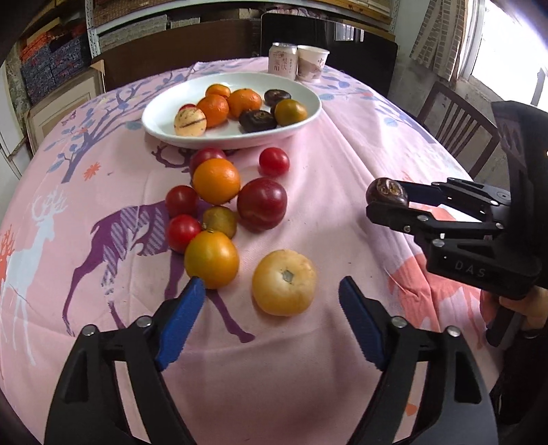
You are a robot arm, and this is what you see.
Prompt: Would cropping away the left half of the photo leave the part of the white oval plate at (x=158, y=115) in it?
Response: no

Prompt: Someone directly in front of the camera, looking back at it, wants to face the white oval plate at (x=158, y=115). Should they turn left or right?
Response: right

Prompt: If the camera were focused on the paper cup, would switching to the yellow-tan round fruit at (x=284, y=277) mean focusing farther away?
Response: no

